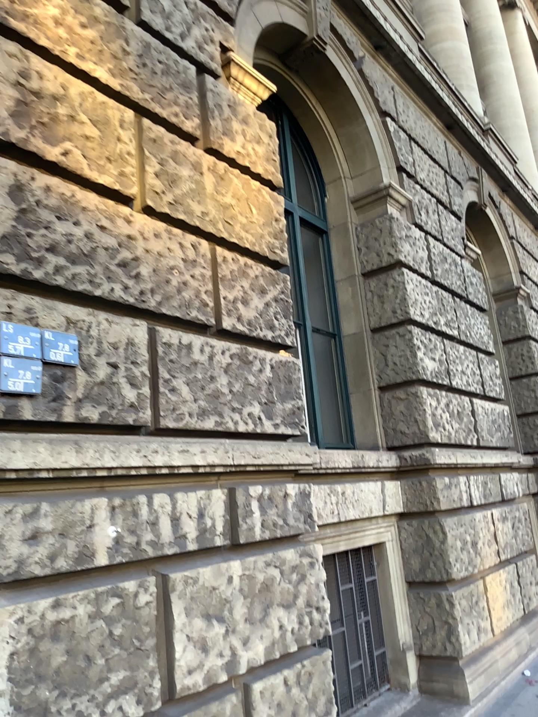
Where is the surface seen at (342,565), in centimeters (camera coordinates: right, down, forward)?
(53, 153, 424)

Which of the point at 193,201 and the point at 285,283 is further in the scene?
the point at 285,283

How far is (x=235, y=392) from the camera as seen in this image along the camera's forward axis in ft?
9.57

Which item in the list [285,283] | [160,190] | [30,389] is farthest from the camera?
[285,283]

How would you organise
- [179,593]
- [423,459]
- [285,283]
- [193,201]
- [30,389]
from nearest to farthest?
[30,389] < [179,593] < [193,201] < [285,283] < [423,459]

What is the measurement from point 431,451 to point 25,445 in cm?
360

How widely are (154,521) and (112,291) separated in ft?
3.05

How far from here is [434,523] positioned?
4.62m

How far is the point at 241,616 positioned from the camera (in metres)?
2.58

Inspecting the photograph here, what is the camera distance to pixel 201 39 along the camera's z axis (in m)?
3.37

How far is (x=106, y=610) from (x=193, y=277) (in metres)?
1.49

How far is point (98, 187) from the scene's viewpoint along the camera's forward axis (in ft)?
8.16

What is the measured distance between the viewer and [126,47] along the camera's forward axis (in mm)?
2795

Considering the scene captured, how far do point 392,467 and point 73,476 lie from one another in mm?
2908

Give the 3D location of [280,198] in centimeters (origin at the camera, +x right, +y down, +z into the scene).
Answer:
(8, -93, 364)

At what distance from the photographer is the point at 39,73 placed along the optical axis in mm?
2369

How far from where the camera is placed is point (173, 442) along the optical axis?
8.15ft

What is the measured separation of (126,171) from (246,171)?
0.95 metres

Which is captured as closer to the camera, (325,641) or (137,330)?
(137,330)

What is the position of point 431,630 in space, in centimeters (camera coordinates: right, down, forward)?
(122, 208, 443)

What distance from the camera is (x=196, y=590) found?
2416mm

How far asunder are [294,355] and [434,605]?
7.94 feet

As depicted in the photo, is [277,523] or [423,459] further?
[423,459]
